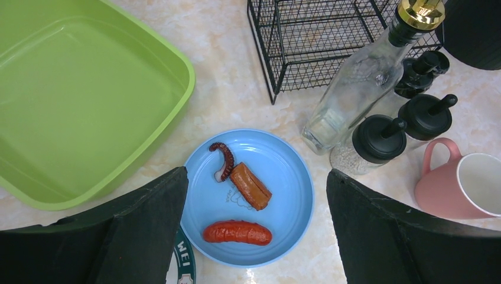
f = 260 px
[request] If this photo were flipped left to right, would the sausage @ 246,232 appear to the right or left of the black-lidded jar @ 374,143?
[reply] Right.
[request] Of the right or left border of the picture, which does the pink mug @ 458,189 sit away from?
[reply] Left.
[request] If the camera were pointing due north, would the black-lidded jar @ 374,143 be east or west of the sausage @ 246,232?
[reply] East.
[request] The pink mug @ 458,189 lands on which side, right or left, if the image is flipped side-to-side?
[reply] Left.
[request] If the photo were flipped upside down, which of the pink mug @ 458,189 or the sausage @ 246,232 would end up nearer the top edge?
[reply] The sausage.
